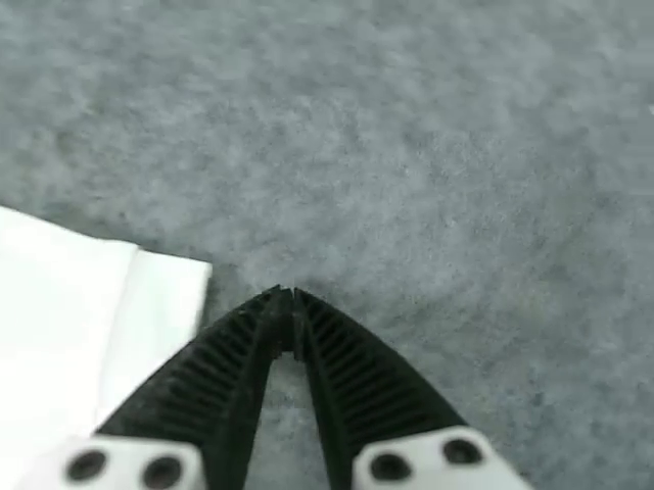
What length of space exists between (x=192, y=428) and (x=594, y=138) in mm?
138

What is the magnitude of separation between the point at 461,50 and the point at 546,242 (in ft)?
0.21

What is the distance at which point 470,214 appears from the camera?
0.460 feet

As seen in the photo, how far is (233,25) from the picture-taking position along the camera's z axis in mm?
126

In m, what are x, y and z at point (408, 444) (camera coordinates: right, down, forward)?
(0.014, 0.034, 0.076)

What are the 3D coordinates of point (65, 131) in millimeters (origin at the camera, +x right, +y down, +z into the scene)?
(-68, -29, 124)

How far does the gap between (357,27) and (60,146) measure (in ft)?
0.28

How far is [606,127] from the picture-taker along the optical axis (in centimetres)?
14.3

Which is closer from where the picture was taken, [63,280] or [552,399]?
[63,280]

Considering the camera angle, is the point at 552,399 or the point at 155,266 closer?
the point at 155,266

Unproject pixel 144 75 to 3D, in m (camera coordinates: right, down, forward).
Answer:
(-0.047, -0.044, 0.124)

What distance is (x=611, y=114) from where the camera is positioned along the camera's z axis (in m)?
0.14

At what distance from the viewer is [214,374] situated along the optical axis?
9.6 centimetres

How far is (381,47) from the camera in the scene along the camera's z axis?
131mm

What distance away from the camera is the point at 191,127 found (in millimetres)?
127

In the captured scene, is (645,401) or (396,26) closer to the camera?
(396,26)

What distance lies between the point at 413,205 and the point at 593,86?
0.217ft

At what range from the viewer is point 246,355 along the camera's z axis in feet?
0.34

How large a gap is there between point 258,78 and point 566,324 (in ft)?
0.40

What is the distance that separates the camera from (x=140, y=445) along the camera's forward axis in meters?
0.07

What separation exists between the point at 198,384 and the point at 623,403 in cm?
14.2
